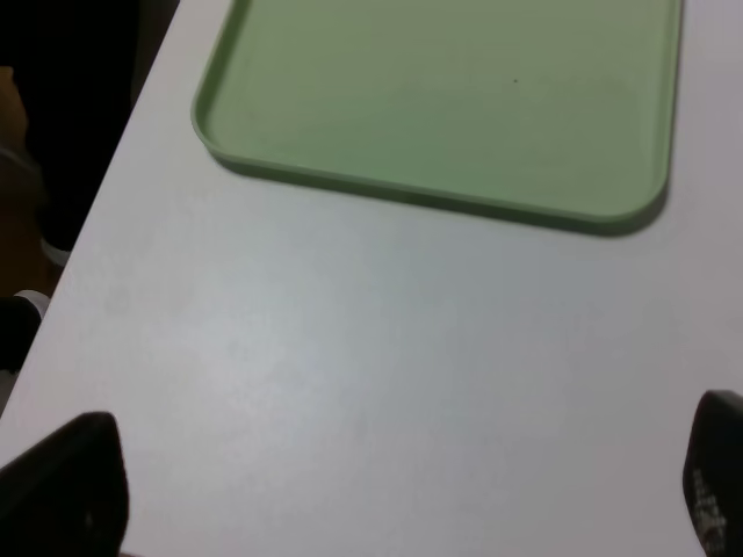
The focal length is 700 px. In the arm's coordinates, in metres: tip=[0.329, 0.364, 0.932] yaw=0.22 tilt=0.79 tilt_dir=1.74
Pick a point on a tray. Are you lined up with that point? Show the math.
Tray: pixel (512, 109)
Spot straight below the gripper: (364, 524)
Offset right in the picture ≈ 0.084 m
Offset up in the picture ≈ 0.220 m
Picture right, in the arm's axes = (cos(yaw), sin(yaw)) = (cos(0.22), sin(0.22)) = (0.976, 0.218)
Picture up, in the arm's axes = (-sin(yaw), cos(yaw)) = (-0.218, 0.976)
Move = offset right × picture right + offset up × picture up = 0.084 × (0.976, 0.218) + 0.220 × (-0.218, 0.976) = (0.034, 0.233) m
Target = tip + move = (0.329, 0.364) + (0.034, 0.233) = (0.363, 0.597) m
Length of the move = √(0.034² + 0.233²) = 0.235 m
Lined up (within 0.02 m)? 0.235 ≥ 0.02, so no
